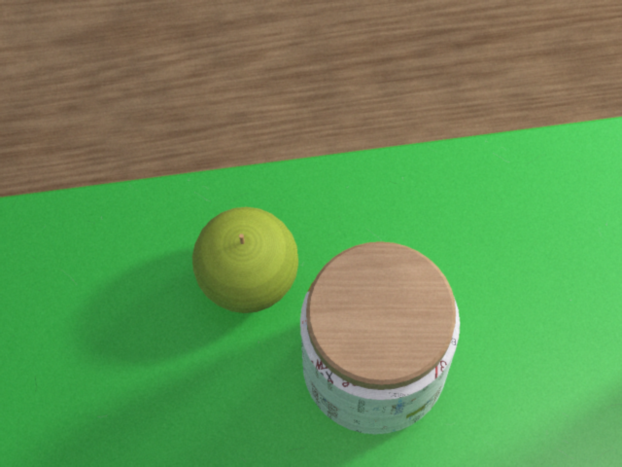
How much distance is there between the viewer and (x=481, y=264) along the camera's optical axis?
810mm

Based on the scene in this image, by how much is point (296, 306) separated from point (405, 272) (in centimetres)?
12.4

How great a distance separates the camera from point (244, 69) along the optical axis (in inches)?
74.52

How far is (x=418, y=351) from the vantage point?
0.68 m

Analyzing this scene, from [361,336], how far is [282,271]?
0.09 m

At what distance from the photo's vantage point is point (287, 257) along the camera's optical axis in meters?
0.76

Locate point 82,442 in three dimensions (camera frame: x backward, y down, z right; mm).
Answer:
(-771, 124, -136)

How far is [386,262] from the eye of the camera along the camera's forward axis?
697 mm

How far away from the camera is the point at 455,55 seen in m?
1.90

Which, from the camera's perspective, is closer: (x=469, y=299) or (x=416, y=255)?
(x=416, y=255)

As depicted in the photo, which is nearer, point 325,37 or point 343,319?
point 343,319

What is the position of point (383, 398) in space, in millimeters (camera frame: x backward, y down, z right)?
(-689, 88, 38)

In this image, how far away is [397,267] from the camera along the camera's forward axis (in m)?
0.70

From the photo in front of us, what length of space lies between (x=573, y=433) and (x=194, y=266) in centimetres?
24.6

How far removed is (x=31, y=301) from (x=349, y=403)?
222 mm

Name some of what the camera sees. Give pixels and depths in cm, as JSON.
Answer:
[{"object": "jar", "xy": [378, 337], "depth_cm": 68.2}]

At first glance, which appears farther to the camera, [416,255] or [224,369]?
[224,369]

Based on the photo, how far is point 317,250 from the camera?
0.81m
